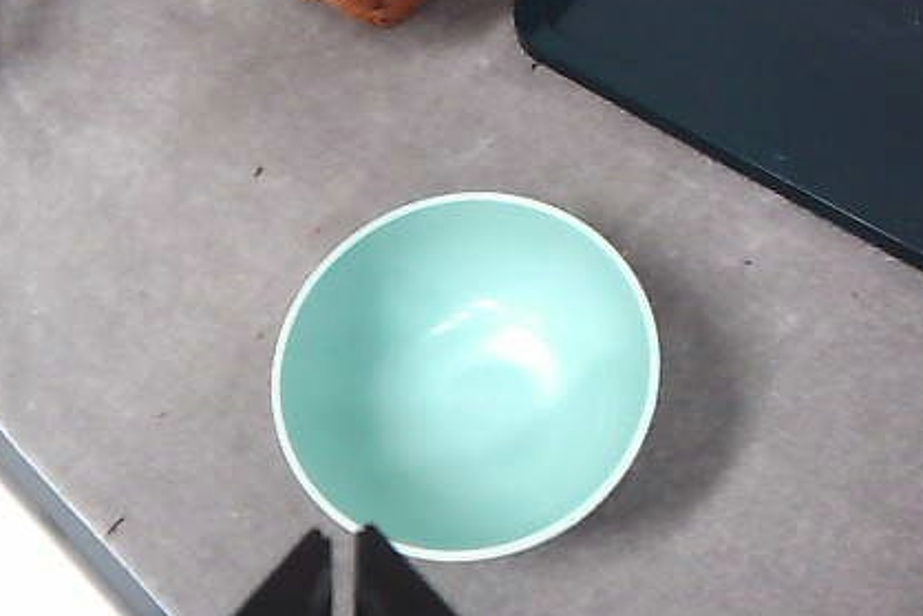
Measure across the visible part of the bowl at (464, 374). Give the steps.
Real size ≈ 12.0 cm
Opposite edges: (272, 377), (659, 377)
Size in the image = 659 - 272 = 387 px
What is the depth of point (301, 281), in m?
0.40
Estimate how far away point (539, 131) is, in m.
0.39
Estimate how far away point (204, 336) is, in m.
0.40
